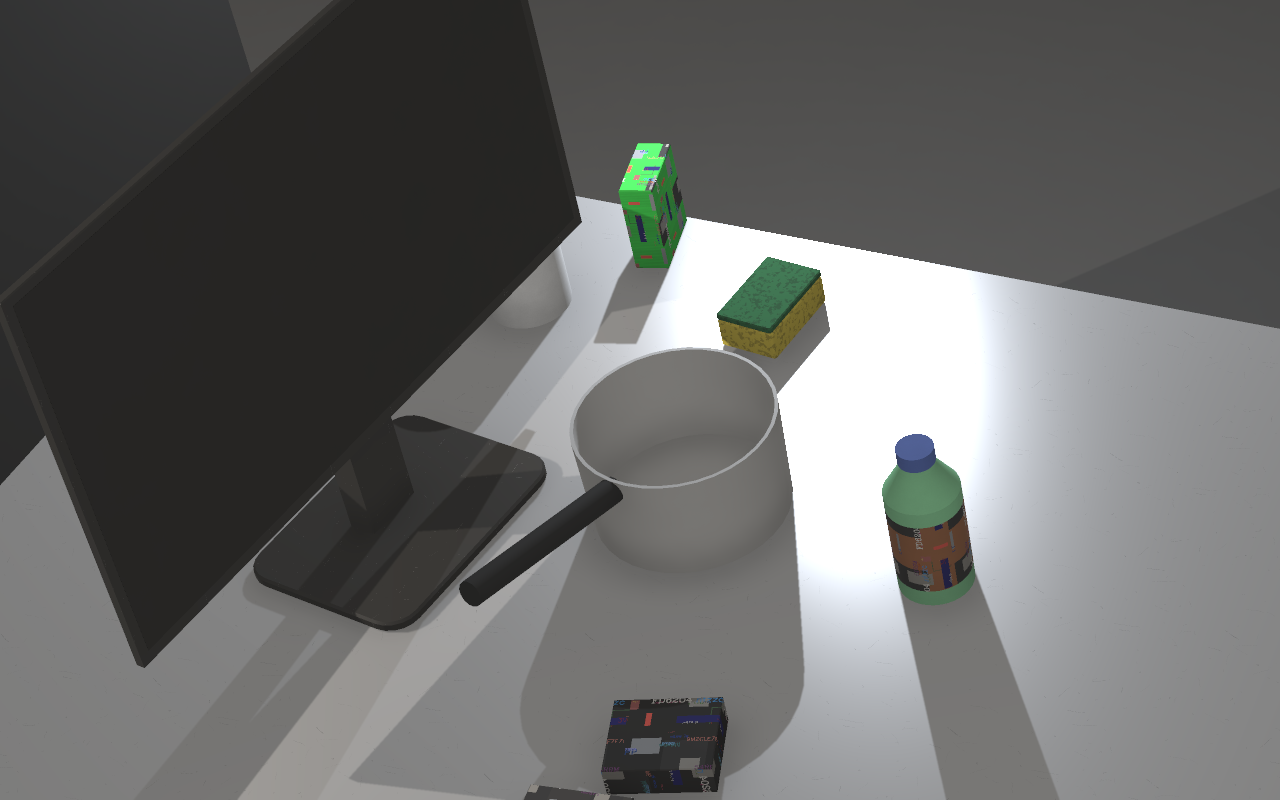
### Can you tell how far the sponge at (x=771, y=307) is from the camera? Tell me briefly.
2.79 m from the camera.

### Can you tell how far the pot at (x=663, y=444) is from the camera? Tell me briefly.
2.73 m from the camera.

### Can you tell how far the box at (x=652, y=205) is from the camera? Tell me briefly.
2.87 m from the camera.

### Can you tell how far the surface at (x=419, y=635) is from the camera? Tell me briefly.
2.62 m from the camera.

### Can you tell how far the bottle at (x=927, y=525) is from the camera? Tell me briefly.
2.48 m from the camera.

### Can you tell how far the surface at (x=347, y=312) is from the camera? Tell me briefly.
2.58 m from the camera.

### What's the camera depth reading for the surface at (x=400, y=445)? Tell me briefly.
Close to 2.78 m.

